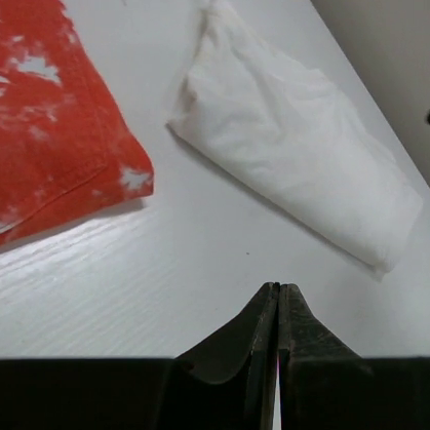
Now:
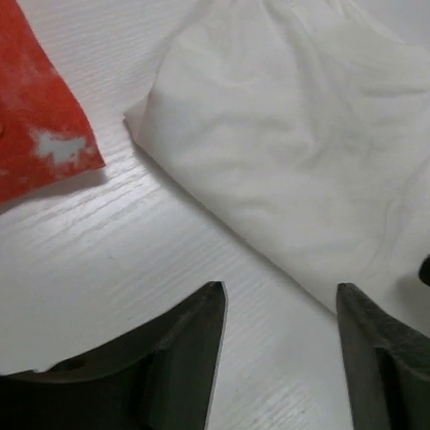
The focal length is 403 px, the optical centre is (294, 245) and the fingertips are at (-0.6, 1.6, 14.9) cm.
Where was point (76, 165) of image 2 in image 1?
[138, 192]
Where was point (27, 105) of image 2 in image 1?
[121, 151]
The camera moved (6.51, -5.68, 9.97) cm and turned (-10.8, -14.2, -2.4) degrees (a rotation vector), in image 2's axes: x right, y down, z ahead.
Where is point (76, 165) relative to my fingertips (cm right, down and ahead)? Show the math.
In image 1: (138, 192)
Lens distortion: small
Without the rotation = (138, 192) rotated by (10.8, 14.2, 2.4) degrees = (245, 113)
Disparity in x = 245 - 76 = 169 px
Pixels from centre = 245 - 294 = -49 px
Depth = (focal length · move right - pixels from centre · move ahead) / disparity = (403 · 6.51 - (-49) · 9.97) / 169 = (2623.53 - (-488.53)) / 169 = 3112.06 / 169 = 18.4 cm
Right of the camera ≈ -10.1 cm
Down from the camera ≈ -3.7 cm
From the fingertips = (right, down, depth) - fingertips = (-10.1, -3.7, 18.4) - (-0.6, 1.6, 14.9) = (-9.5, -5.3, 3.5) cm
If I closed now, would that point be between the fingertips? no
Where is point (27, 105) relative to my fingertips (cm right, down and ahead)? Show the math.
In image 1: (121, 151)
Lens distortion: small
Without the rotation = (121, 151) rotated by (10.8, 14.2, 2.4) degrees = (229, 71)
Disparity in x = 229 - 27 = 202 px
Pixels from centre = 229 - 294 = -65 px
Depth = (focal length · move right - pixels from centre · move ahead) / disparity = (403 · 6.51 - (-65) · 9.97) / 202 = (2623.53 - (-648.05)) / 202 = 3271.58 / 202 = 16.2 cm
Right of the camera ≈ -10.9 cm
Down from the camera ≈ -5.7 cm
From the fingertips = (right, down, depth) - fingertips = (-10.9, -5.7, 16.2) - (-0.6, 1.6, 14.9) = (-10.3, -7.3, 1.3) cm
If I closed now, would that point be between the fingertips? no
